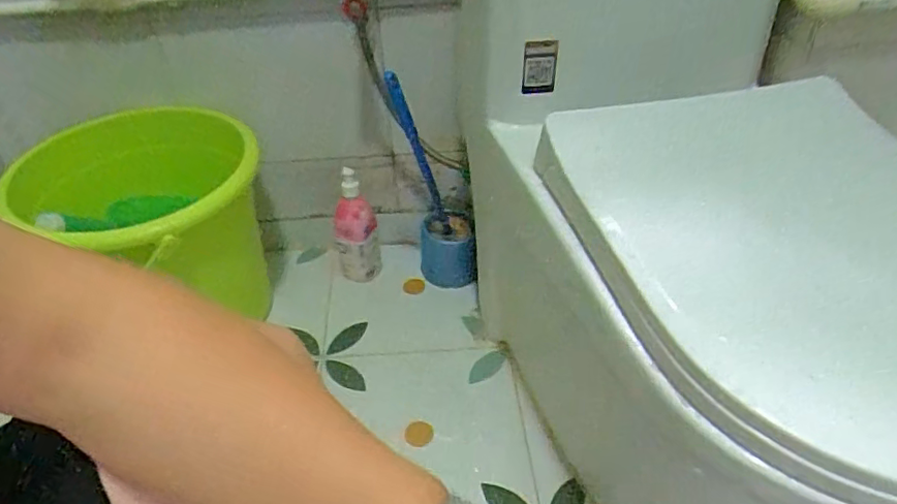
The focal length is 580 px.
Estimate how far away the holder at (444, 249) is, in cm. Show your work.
Edges: (448, 212), (448, 288)
Physical span ≈ 13.5 cm
Apparent span = 288 - 212 = 76 px
Distance = focal length · physical span / apparent span = 580 · 13.5 / 76 = 103.0 cm
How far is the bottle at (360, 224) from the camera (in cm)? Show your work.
Edges: (349, 167), (362, 283)
Physical span ≈ 20.0 cm
Apparent span = √((362 - 349)² + (283 - 167)²) = 117 px
Distance = focal length · physical span / apparent span = 580 · 20.0 / 117 = 99.1 cm
